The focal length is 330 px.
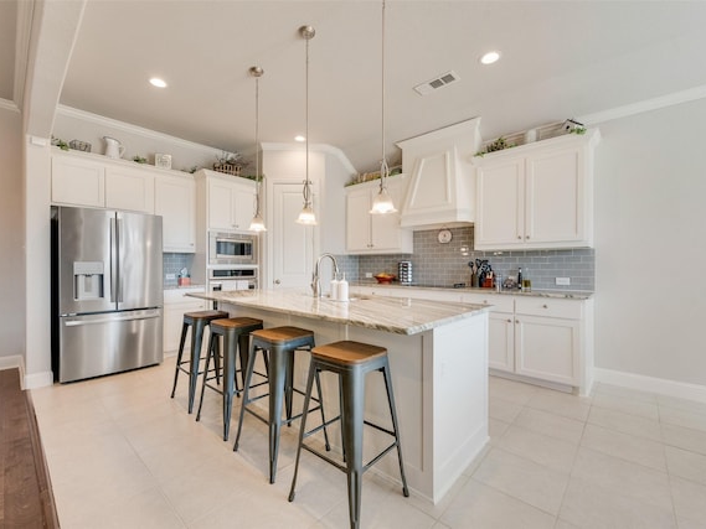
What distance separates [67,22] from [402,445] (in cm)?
301

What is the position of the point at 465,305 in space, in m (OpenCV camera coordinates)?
(0.75, 0.27, 2.19)

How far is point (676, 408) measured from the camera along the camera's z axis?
2.83 m

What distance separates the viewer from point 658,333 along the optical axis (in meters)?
3.14

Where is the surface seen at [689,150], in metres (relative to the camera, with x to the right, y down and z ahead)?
(2.98, -1.01, 2.99)

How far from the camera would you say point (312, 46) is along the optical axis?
270 cm

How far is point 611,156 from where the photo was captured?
10.9 ft

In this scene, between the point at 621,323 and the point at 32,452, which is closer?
the point at 32,452

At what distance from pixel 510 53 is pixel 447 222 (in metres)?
1.75

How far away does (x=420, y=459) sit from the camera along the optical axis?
1734mm

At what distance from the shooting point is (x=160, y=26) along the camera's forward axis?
7.95 feet

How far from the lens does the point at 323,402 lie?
218 cm

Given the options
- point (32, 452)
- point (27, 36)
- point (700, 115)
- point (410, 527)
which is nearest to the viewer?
point (410, 527)

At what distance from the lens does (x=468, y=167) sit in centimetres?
391

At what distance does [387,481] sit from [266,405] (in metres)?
1.21

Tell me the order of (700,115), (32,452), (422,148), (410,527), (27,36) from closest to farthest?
(410,527)
(32,452)
(27,36)
(700,115)
(422,148)

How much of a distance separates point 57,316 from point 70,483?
2.09m

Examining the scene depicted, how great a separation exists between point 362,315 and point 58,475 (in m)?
1.99

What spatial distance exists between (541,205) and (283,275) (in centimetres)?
329

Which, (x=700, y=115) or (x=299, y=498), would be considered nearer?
(x=299, y=498)

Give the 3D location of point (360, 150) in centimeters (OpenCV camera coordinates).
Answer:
(10, -170, 486)

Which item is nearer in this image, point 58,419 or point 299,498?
point 299,498

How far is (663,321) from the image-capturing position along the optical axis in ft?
10.2
